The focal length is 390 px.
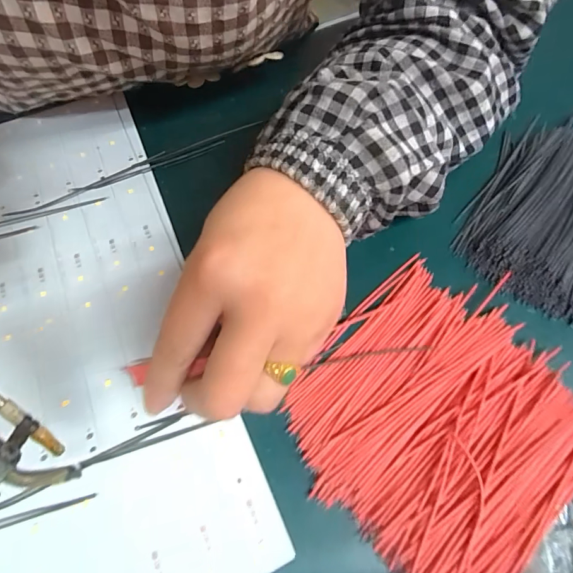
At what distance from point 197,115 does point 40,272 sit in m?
0.164

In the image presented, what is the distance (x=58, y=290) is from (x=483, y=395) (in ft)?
0.788

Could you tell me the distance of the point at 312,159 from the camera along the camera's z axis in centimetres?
17.9

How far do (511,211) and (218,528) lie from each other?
9.43 inches

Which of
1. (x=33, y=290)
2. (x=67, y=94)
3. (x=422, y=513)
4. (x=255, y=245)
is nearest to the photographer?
(x=255, y=245)

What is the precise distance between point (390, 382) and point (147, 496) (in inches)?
5.17

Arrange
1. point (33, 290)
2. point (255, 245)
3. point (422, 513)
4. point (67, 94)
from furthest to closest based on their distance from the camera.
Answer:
point (67, 94) > point (33, 290) > point (422, 513) > point (255, 245)

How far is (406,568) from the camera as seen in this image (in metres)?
0.183

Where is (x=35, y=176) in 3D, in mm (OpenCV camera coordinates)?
(-181, -80, 252)

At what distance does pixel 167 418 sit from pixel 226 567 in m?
0.067

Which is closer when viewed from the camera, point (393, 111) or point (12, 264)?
point (393, 111)

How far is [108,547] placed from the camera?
7.26 inches

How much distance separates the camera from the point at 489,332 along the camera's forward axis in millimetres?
227

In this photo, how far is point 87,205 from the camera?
244mm

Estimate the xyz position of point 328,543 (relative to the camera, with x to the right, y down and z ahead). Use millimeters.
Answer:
(16, 112, 193)

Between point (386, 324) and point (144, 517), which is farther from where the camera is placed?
point (386, 324)

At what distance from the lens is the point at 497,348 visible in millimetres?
224

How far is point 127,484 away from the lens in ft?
0.630

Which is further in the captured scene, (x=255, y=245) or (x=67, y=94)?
(x=67, y=94)

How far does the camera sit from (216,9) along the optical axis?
0.174 m

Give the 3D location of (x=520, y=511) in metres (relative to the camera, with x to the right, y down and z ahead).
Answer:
(0.100, 0.095, 0.195)

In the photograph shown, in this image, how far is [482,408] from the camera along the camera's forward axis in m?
0.208

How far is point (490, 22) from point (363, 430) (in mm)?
243
